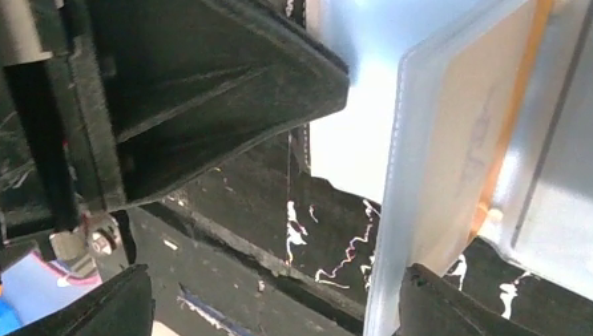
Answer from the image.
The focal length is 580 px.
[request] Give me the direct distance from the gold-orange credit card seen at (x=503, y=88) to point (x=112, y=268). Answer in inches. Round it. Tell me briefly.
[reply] Measured point to point, the gold-orange credit card seen at (x=503, y=88) and point (x=112, y=268) are 14in apart.
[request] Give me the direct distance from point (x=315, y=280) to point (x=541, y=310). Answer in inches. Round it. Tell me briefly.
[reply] Measured point to point, point (x=315, y=280) and point (x=541, y=310) are 4in apart.
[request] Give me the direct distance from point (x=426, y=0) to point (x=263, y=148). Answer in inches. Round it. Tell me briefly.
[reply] Measured point to point, point (x=426, y=0) and point (x=263, y=148) are 4in apart.
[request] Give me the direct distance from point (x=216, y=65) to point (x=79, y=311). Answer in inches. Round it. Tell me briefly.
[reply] Measured point to point, point (x=216, y=65) and point (x=79, y=311) are 3in apart.
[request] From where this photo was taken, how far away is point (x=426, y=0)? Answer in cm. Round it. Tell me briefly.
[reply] Relative to the camera, point (x=426, y=0) sits at a depth of 16cm.
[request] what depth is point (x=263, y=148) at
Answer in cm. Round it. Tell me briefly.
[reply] From where the picture was taken, point (x=263, y=148) is about 25cm away.
